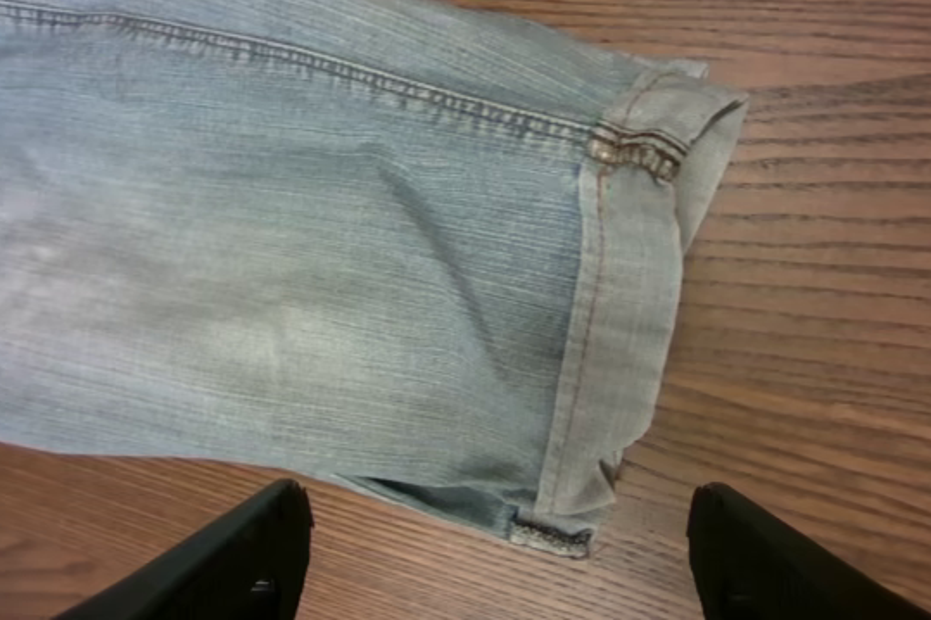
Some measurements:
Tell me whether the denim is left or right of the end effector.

Left

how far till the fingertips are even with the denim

About 6.4 inches

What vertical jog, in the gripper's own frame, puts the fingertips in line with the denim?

Up 0.3 inches

